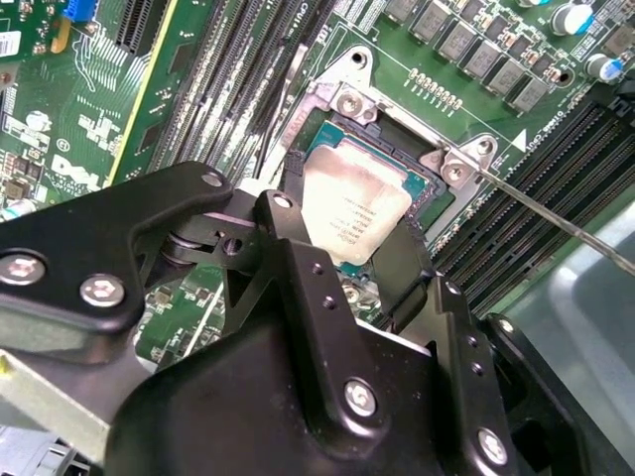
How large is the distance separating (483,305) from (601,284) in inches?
1.83

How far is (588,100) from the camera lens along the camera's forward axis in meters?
0.132

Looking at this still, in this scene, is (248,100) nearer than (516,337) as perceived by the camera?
No

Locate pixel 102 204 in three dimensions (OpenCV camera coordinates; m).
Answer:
(-0.043, -0.006, 0.078)

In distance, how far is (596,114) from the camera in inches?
5.26

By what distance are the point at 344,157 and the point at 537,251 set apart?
0.092 m

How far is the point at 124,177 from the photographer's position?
134 millimetres

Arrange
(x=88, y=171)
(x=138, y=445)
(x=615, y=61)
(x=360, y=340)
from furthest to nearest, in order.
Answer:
1. (x=88, y=171)
2. (x=615, y=61)
3. (x=360, y=340)
4. (x=138, y=445)

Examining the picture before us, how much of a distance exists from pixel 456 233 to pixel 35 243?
144mm

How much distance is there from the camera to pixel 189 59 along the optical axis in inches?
5.06

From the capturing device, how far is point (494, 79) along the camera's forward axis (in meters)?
0.128

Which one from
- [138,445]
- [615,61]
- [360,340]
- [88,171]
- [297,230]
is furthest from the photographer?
[88,171]

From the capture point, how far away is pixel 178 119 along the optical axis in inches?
5.63

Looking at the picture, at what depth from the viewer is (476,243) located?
0.164m

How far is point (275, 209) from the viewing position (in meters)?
0.104

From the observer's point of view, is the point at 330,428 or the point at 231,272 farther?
the point at 231,272

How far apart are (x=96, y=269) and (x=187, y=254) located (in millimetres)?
39

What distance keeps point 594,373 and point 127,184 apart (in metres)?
0.158

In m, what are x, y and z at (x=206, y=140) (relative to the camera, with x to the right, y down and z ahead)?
(-0.041, -0.036, 0.148)

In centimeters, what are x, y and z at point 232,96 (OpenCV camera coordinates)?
(-2.9, -4.9, 13.9)

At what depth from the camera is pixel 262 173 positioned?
0.154 meters

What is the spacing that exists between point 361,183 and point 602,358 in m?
0.104

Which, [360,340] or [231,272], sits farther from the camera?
[231,272]
